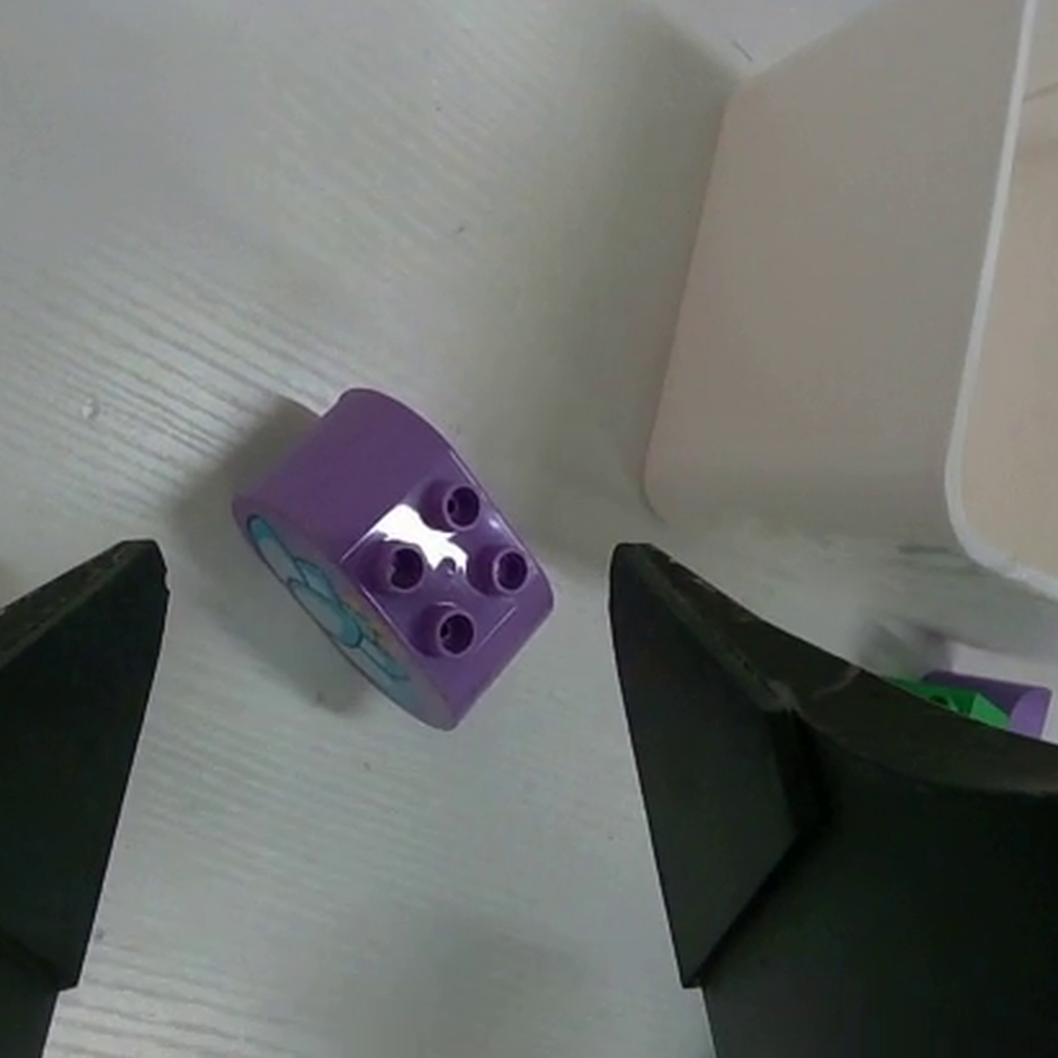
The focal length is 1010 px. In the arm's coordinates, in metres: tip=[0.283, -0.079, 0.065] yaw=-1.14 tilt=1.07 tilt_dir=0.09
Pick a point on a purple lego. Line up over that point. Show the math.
Purple lego: at (371, 518)
Going straight down, the gripper lands at: (323, 560)
Gap right in the picture ~ 0.008 m
Gap up in the picture ~ 0.007 m
Picture right, in the arm's axes = (cos(yaw), sin(yaw)) = (cos(-1.14), sin(-1.14)) = (0.418, -0.909)
Picture up, in the arm's axes = (-sin(yaw), cos(yaw)) = (0.909, 0.418)
Move = gap right * picture right + gap up * picture up = 0.008 * (0.418, -0.909) + 0.007 * (0.909, 0.418) = (0.010, -0.004) m
Target = tip + move = (0.283, -0.079) + (0.010, -0.004) = (0.293, -0.083) m
Distance to move = sqrt(0.010**2 + (-0.004)**2) = 0.011 m
Lined up already (within 0.02 m)? 0.011 < 0.02, so yes
